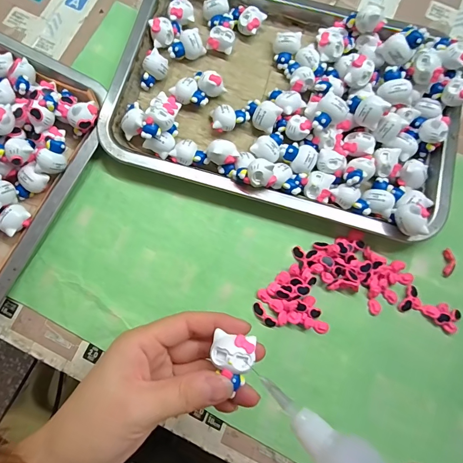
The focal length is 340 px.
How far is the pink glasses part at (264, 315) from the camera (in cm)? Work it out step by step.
Opposite edges: (254, 302), (273, 327)
Actual size ~ 2.6 cm
Size in pixels = sqrt((273 - 254)**2 + (327 - 302)**2) = 31 px
Depth = focal length * actual size / size in pixels = 340 * 2.6 / 31 = 28.5 cm
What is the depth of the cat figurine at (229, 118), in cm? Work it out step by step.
Opposite edges: (209, 118), (249, 118)
Actual size ~ 3.6 cm
Size in pixels = 249 - 209 = 40 px
Depth = focal length * actual size / size in pixels = 340 * 3.6 / 40 = 30.6 cm
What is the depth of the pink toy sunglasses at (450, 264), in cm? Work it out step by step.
Opposite edges: (447, 248), (447, 277)
Actual size ~ 2.5 cm
Size in pixels = 277 - 248 = 29 px
Depth = focal length * actual size / size in pixels = 340 * 2.5 / 29 = 29.3 cm
